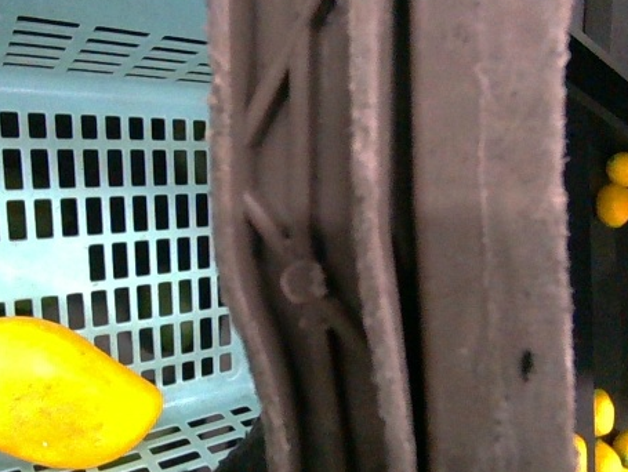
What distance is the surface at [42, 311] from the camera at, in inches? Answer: 11.2 inches
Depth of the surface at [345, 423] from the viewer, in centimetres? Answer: 7.7 centimetres
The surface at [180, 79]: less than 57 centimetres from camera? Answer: Yes
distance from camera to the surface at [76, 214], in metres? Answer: 0.293 metres
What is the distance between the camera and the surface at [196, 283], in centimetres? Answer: 33.9 centimetres
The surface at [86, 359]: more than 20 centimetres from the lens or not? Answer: Yes
